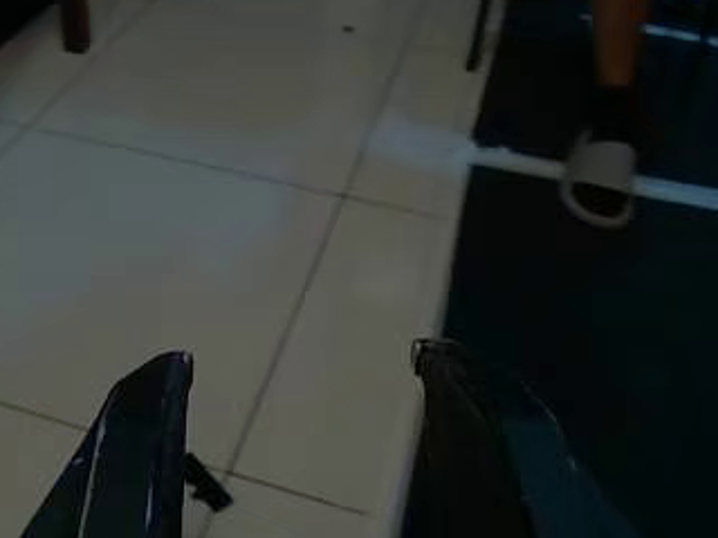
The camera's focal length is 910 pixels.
* **the spot at pixel (290, 469) z-depth (centimetres):** 99.6
* **distance from camera to the spot at pixel (120, 512) (centimetres):** 7.5
* **distance the spot at pixel (120, 512) to the spot at pixel (328, 238) (centimetres):** 121.5
* **depth reading for the spot at pixel (328, 238) (centimetres):** 128.8
* **closer to camera (the spot at pixel (290, 507) vs the spot at pixel (465, 193)):** spot at pixel (290, 507)
* **the spot at pixel (245, 427) distance from lens (centimetres):** 102.7
